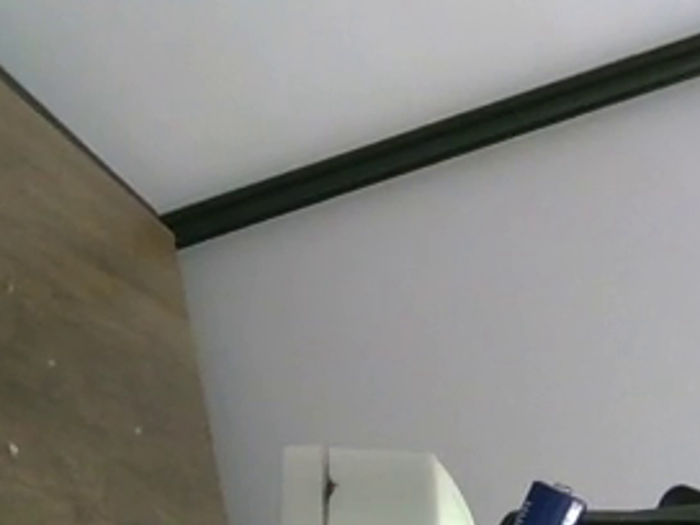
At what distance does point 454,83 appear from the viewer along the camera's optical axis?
2.987 feet

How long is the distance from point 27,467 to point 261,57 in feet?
1.28

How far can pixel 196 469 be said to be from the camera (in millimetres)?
813

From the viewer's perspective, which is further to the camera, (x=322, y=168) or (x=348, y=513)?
(x=322, y=168)

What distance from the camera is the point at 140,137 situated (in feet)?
2.87

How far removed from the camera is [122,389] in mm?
728

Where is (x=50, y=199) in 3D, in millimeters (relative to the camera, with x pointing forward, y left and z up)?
(714, 210, 44)

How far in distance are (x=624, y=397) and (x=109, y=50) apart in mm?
503

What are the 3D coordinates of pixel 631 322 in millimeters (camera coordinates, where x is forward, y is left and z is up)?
(871, -245, -53)

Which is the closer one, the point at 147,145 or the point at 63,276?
the point at 63,276

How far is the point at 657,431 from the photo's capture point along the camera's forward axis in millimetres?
832

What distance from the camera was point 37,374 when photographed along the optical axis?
2.006ft

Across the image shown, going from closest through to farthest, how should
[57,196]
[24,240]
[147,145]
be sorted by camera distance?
1. [24,240]
2. [57,196]
3. [147,145]

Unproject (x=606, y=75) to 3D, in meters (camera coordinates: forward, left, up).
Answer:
(0.938, -0.239, 0.174)

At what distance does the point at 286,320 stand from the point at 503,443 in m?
0.23

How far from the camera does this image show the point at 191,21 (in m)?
0.76

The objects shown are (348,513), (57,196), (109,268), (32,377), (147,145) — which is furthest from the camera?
(147,145)

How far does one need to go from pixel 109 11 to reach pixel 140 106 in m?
0.12

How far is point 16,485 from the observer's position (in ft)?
1.80

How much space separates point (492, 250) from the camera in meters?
0.93

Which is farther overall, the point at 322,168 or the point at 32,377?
the point at 322,168

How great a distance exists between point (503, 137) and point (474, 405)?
25.9 cm

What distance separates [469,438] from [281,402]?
0.573 ft
